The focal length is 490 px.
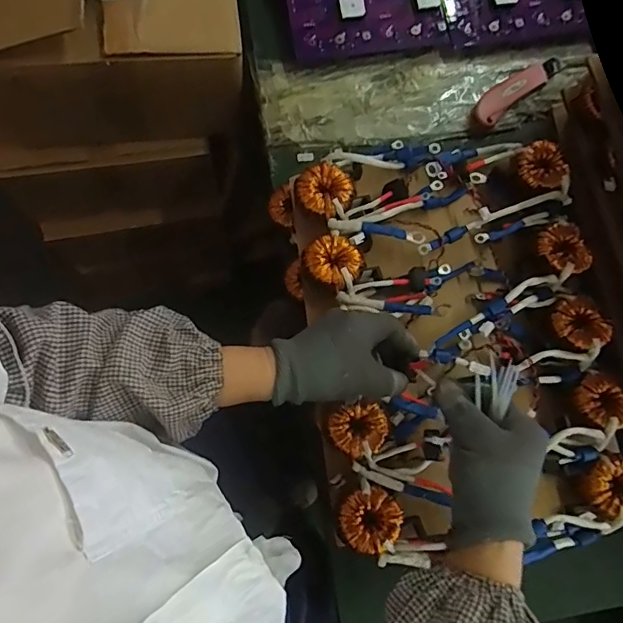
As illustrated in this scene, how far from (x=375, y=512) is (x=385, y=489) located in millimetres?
22

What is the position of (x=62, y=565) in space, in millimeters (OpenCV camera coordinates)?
(-98, 100, 193)

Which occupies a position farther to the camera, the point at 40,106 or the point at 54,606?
the point at 40,106

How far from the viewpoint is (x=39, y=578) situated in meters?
0.18

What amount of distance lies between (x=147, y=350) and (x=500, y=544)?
280 mm

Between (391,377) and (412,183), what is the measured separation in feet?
0.83

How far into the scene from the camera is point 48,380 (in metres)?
0.33

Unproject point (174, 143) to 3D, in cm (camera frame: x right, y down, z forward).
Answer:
(-21.0, -25.8, 75.5)

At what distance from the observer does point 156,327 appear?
37.2 centimetres

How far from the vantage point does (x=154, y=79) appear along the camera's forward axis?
630mm

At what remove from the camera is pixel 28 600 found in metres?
0.18

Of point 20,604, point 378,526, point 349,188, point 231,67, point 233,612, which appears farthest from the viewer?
point 231,67

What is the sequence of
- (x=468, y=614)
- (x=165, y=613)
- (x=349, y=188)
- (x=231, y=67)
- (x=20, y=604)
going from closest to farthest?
(x=20, y=604) < (x=165, y=613) < (x=468, y=614) < (x=349, y=188) < (x=231, y=67)

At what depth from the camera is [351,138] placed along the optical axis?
0.63 metres

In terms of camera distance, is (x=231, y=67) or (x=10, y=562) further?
(x=231, y=67)

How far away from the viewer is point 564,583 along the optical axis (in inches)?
21.18

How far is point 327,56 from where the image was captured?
0.64 m

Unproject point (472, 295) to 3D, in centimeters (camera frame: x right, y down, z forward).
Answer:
(17.4, -1.8, 53.2)

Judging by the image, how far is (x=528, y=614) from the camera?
30.1 cm

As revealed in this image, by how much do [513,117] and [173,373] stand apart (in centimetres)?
54.9

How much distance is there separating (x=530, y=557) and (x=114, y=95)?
71.6 cm

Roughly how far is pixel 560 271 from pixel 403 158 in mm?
206

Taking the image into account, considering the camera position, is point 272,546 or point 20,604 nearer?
point 20,604
